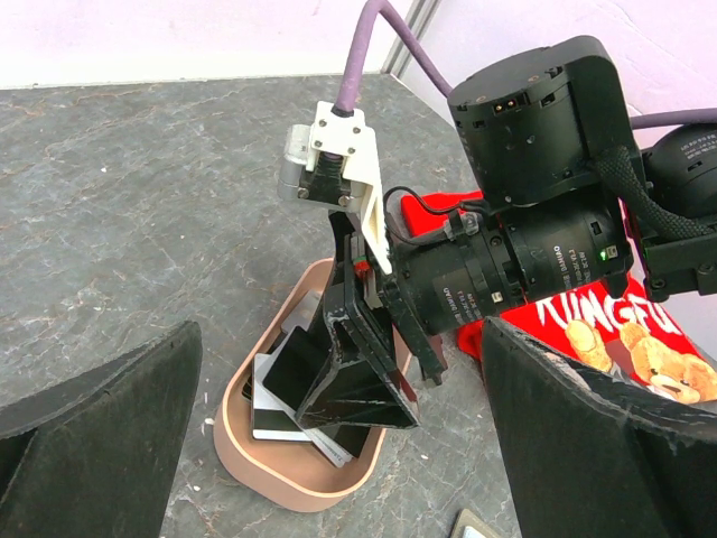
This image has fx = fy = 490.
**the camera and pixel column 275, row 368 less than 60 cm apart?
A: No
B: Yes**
B

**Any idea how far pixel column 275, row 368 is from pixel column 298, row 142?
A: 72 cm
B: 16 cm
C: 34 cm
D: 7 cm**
B

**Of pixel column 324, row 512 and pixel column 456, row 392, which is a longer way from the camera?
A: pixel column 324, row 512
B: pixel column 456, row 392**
B

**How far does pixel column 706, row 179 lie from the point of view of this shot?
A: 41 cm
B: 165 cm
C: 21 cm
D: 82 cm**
C

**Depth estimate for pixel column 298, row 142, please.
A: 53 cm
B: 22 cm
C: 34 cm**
B

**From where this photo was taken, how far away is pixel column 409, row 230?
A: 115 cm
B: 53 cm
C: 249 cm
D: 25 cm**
B

